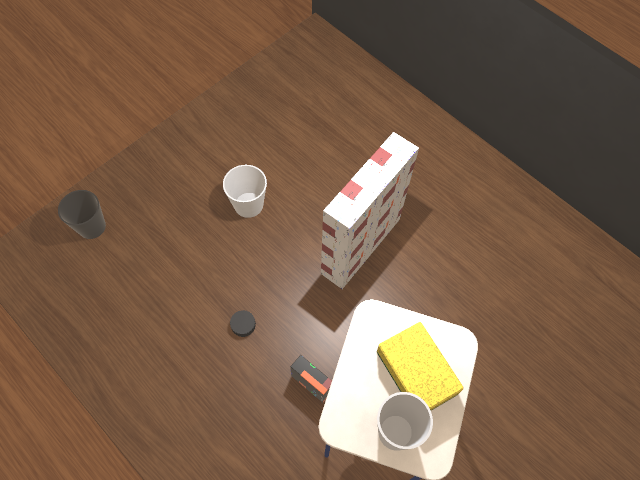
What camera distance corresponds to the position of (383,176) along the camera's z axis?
1043mm

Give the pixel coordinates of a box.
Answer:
(311, 378)

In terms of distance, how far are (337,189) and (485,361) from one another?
0.47 meters

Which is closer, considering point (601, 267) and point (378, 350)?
point (378, 350)

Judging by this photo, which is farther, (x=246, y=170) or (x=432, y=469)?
(x=246, y=170)

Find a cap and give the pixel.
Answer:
(242, 323)

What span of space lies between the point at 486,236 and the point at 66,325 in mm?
860

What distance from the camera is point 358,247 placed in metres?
1.14

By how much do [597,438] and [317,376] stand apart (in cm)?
51.9

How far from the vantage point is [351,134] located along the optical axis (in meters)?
1.40

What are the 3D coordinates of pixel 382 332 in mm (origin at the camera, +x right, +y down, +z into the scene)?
(91, 135, 905)

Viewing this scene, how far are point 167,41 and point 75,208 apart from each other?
1.71 meters

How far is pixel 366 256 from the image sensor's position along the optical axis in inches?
49.03

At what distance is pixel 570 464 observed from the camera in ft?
3.60

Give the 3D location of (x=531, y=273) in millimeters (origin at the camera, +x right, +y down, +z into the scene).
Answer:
(429, 68, 1258)

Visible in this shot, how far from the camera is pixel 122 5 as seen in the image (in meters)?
2.85

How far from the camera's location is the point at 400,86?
4.810ft

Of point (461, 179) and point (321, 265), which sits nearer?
point (321, 265)

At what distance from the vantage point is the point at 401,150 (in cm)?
106.7
